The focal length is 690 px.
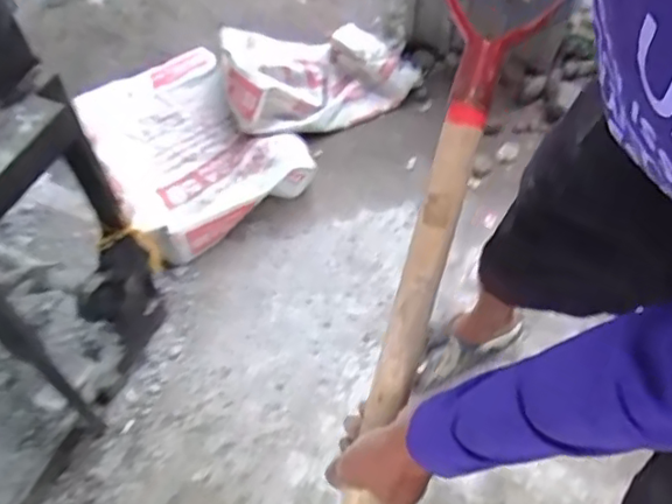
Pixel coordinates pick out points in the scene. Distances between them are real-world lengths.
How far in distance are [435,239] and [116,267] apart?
0.800 m

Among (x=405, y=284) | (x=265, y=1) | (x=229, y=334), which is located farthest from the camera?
(x=265, y=1)

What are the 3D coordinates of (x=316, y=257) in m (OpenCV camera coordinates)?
(-0.043, 0.012, 1.540)

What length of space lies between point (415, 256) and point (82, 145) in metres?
0.757

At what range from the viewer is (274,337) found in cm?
142.6

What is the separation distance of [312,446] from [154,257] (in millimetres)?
452

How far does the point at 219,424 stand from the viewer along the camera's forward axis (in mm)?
1325

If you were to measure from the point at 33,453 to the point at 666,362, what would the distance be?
1.212 m

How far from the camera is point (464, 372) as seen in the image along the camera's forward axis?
4.274 ft

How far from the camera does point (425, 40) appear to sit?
182.2 centimetres

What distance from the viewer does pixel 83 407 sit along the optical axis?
51.15 inches

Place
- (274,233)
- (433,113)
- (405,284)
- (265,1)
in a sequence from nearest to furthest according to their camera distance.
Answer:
(405,284), (274,233), (433,113), (265,1)

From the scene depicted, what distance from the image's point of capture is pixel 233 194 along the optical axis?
61.15 inches

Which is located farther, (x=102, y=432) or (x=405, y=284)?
(x=102, y=432)

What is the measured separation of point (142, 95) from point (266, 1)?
0.587 metres

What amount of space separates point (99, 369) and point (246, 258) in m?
0.400

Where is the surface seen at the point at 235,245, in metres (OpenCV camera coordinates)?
(-0.232, -0.015, 1.576)

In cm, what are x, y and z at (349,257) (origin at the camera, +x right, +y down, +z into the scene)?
(3.0, 1.2, 152.7)

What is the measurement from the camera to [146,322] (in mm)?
1421

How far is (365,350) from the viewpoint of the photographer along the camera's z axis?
4.549 ft

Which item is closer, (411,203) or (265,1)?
(411,203)

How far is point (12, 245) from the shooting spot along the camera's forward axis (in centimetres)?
155.8

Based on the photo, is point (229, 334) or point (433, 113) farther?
point (433, 113)
